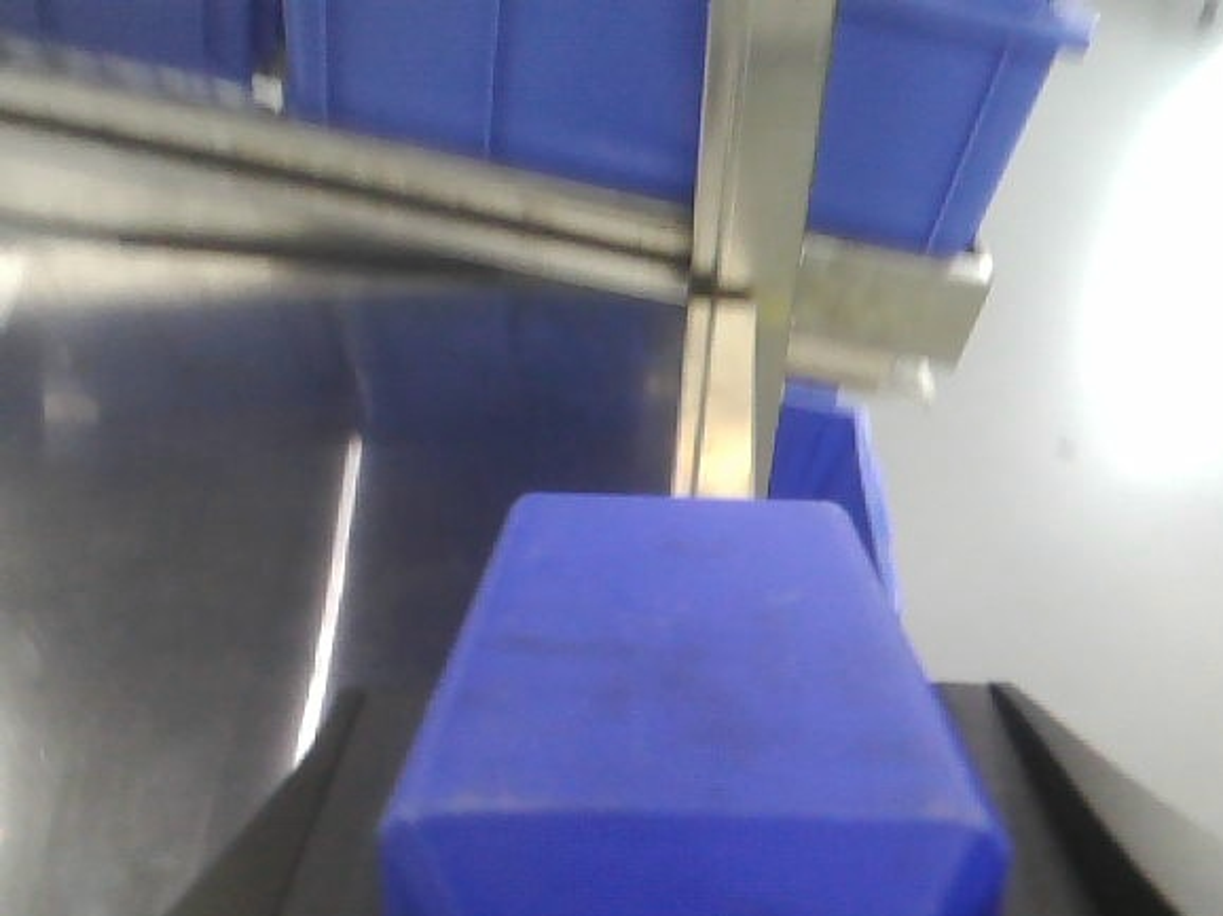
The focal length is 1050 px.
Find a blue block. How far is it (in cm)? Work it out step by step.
Pixel: (688, 792)
Opposite edges: (411, 755), (961, 755)
Span in the image = 961 - 411 = 550 px
Real span ≈ 3.9 cm
Depth = focal length · real span / span in the image = 1050 · 3.9 / 550 = 7.4 cm
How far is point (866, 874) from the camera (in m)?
0.066
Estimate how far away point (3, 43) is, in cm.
66.2
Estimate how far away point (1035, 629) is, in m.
1.438
